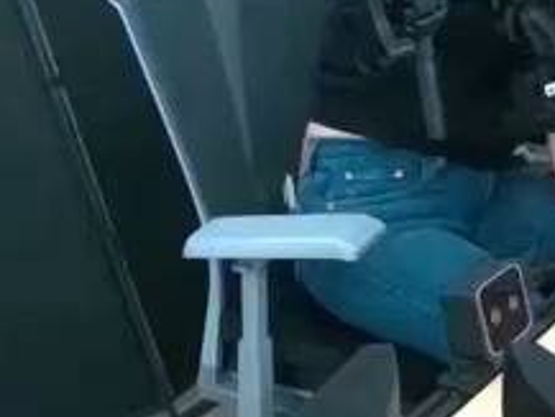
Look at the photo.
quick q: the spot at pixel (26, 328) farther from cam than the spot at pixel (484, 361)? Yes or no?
yes

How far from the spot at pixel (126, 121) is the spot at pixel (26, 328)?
1.5 feet

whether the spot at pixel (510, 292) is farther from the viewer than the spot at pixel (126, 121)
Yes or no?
no

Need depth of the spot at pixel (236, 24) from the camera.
3.1 feet

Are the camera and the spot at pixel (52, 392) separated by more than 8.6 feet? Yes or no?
no

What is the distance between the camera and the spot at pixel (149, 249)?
6.0 feet

